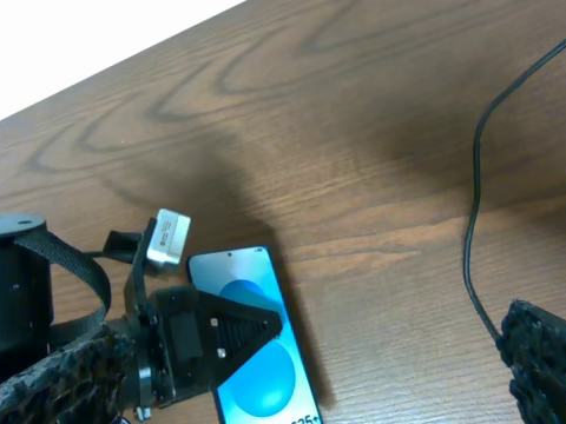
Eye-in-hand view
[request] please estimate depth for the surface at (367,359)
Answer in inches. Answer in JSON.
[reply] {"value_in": 12.3}
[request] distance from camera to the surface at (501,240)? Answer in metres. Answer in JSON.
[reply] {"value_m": 0.300}
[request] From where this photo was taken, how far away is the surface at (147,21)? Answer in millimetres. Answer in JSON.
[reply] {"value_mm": 475}
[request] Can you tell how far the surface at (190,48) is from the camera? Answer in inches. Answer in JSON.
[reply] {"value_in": 18.9}
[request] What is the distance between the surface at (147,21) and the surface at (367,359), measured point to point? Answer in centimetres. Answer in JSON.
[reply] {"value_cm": 45.8}
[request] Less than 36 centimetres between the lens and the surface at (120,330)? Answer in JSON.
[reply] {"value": true}
